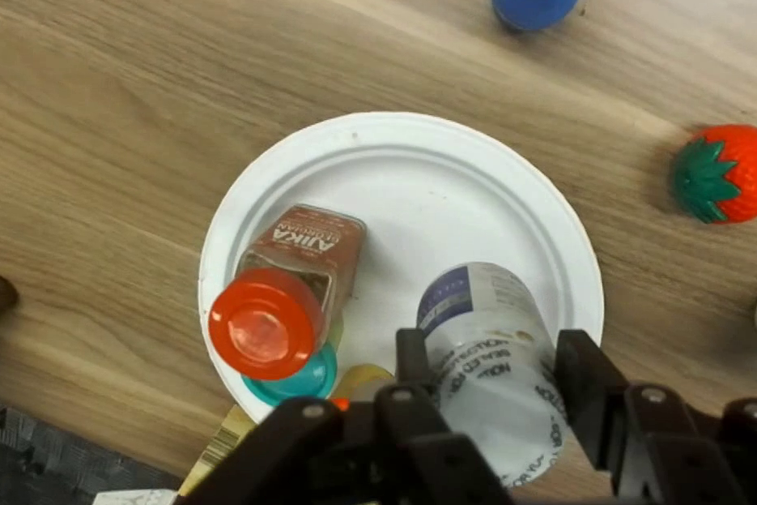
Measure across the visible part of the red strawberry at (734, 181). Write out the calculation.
Actual size ≈ 4.1 cm
Endpoints: (732, 223), (737, 125)
Size in pixels = √((737 − 732)² + (223 − 125)²) = 98 px
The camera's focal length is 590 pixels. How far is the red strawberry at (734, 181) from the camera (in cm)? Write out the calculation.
Depth = focal length × actual size ÷ size in pixels = 590 × 4.1 ÷ 98 = 24.7 cm
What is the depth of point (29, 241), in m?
0.359
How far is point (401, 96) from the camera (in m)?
0.293
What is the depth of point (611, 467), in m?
0.133
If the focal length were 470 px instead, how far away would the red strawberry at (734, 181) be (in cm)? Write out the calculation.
Depth = focal length × actual size ÷ size in pixels = 470 × 4.1 ÷ 98 = 19.7 cm
